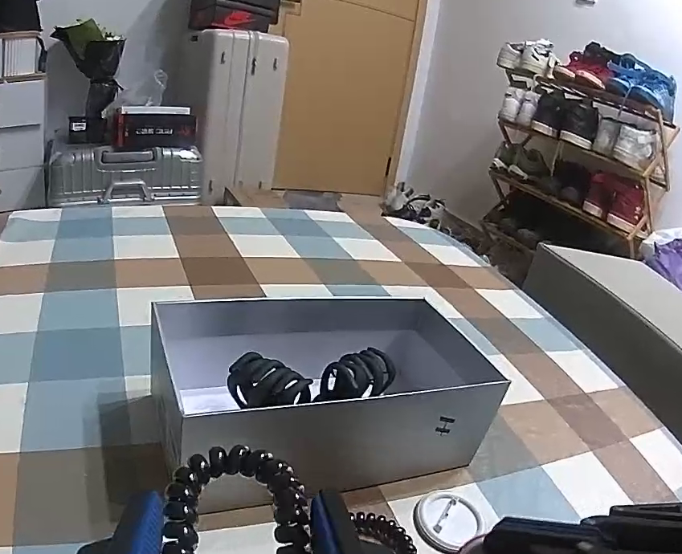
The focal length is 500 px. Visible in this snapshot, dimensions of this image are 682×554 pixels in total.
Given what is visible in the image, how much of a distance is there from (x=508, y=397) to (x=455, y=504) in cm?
14.0

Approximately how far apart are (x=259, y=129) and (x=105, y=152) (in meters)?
0.588

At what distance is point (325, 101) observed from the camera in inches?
92.96

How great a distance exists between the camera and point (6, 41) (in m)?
1.181

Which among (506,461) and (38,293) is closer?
(506,461)

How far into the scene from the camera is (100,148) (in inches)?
52.23

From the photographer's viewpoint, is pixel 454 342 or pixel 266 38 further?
pixel 266 38

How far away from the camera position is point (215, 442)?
0.190m

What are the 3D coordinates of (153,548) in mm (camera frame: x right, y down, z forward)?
(-39, 58, 89)

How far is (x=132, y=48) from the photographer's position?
179.8 cm

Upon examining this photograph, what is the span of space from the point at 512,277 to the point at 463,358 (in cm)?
161.9

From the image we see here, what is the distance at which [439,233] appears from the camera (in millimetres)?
738

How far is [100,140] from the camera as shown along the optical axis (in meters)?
1.382

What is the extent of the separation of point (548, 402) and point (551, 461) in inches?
3.00

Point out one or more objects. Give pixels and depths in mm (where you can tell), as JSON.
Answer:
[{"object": "black spiral hair tie", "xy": [234, 547]}, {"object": "checked cloth", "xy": [10, 395], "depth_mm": 244}, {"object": "grey open box", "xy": [315, 432], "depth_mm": 213}, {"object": "shoe rack", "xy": [589, 147], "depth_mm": 1467}]

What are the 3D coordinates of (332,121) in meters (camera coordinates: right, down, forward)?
(-0.017, -0.787, 2.426)

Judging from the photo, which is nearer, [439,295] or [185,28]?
[439,295]

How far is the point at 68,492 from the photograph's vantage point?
0.196 meters
